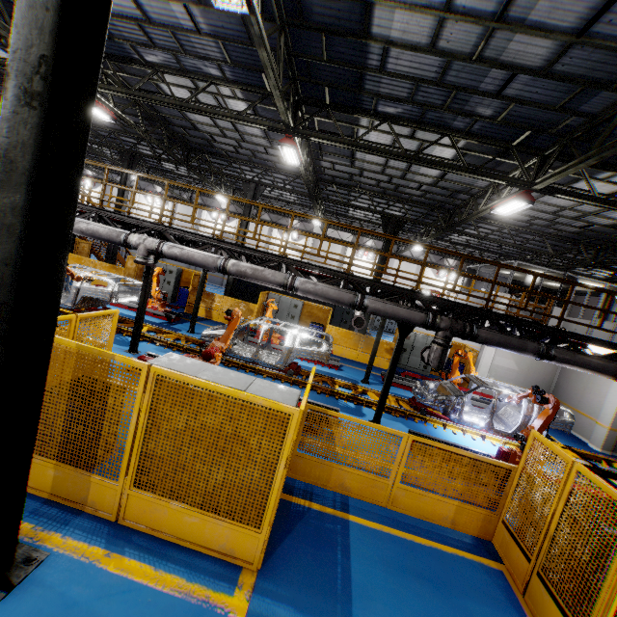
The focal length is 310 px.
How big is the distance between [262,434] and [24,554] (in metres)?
2.91

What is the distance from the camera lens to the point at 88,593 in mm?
3295

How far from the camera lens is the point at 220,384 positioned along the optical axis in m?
4.03

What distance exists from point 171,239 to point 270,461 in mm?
7840

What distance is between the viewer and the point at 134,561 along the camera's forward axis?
373 centimetres

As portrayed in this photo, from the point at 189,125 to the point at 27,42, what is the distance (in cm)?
1432

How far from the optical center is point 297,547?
177 inches

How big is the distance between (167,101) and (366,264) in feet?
80.8

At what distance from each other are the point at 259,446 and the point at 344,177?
1508cm

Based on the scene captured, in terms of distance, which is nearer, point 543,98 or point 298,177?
point 543,98

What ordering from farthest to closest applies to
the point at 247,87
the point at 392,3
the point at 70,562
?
the point at 247,87 → the point at 392,3 → the point at 70,562

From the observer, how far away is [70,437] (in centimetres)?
415

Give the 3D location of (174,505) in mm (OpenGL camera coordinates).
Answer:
(-1761, -2581, -4039)

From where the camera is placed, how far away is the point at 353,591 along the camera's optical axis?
160 inches

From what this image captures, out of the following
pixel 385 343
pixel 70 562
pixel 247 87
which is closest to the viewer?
pixel 70 562

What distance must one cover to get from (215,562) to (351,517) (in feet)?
7.94

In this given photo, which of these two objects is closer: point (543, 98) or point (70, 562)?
point (70, 562)

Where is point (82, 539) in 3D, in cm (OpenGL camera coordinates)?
(-280, -286, -382)

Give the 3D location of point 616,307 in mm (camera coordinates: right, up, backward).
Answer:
(22527, 106, -22562)

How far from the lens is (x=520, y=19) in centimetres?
549

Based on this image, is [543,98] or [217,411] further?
[543,98]

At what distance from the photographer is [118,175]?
112ft

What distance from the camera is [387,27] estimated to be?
638cm
